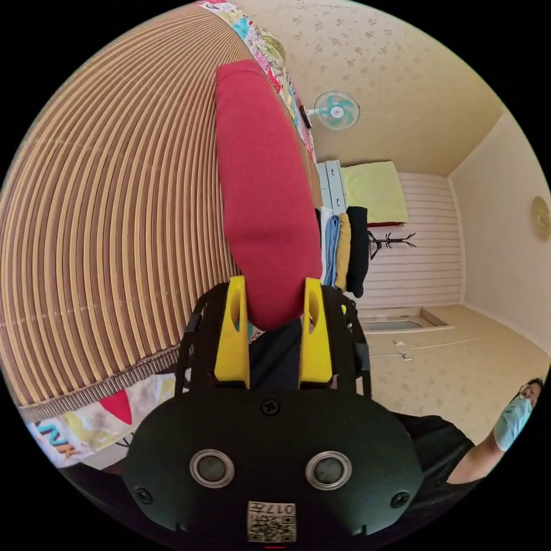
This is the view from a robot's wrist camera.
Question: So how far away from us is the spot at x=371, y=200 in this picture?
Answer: ~219.9 cm

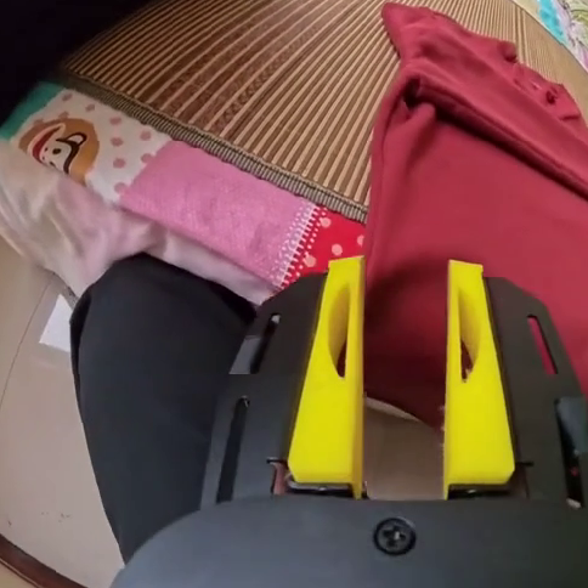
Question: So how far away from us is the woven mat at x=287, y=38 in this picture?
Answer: ~32.3 cm

